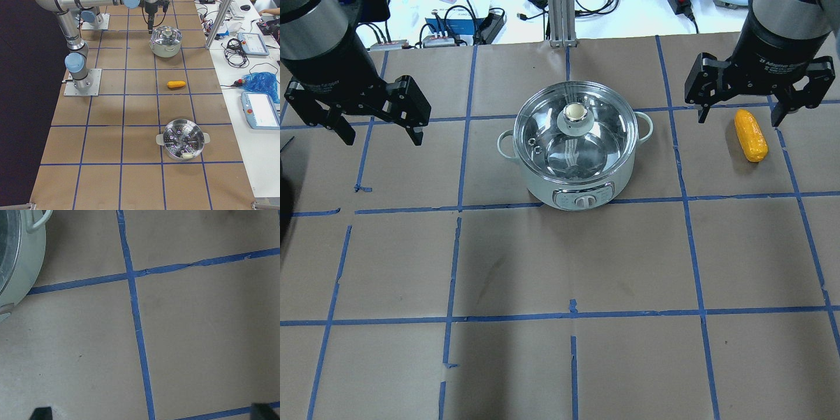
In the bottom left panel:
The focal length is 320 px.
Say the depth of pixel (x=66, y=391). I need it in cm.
49.4
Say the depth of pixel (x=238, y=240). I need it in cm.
47.8
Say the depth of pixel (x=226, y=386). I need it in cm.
51.2
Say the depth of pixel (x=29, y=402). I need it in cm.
49.2
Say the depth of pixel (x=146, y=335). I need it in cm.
49.0
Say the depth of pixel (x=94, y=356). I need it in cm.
48.9
